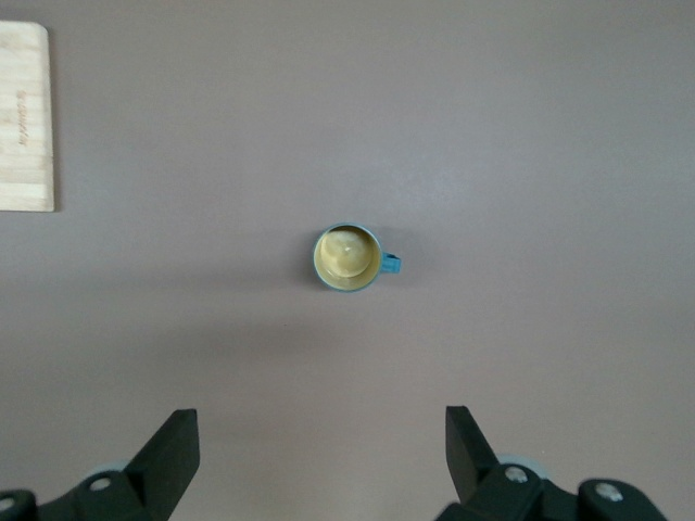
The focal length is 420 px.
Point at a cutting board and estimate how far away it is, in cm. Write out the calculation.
Location: (25, 78)
Opposite edges: (27, 23), (27, 210)
Size in the image = 210 - 23 = 187 px
Physical size: about 23.7 cm
Distance = focal length * physical size / size in the image = 420 * 23.7 / 187 = 53.2 cm
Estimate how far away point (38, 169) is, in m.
0.552
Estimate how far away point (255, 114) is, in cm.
56.4
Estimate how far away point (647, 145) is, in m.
0.578
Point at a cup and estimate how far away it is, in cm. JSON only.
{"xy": [351, 257], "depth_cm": 58.4}
